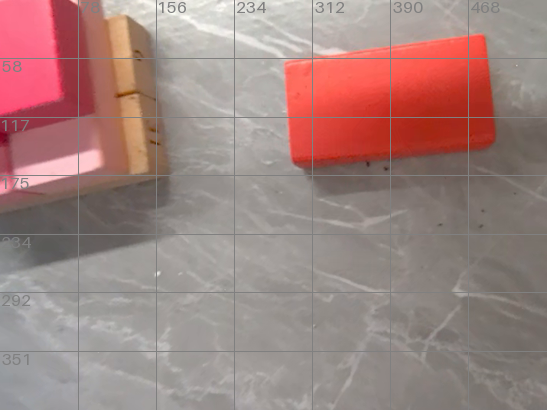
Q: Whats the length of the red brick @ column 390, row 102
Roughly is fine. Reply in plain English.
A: Somewhere around 60mm.
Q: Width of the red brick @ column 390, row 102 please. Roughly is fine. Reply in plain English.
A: About 31mm across.
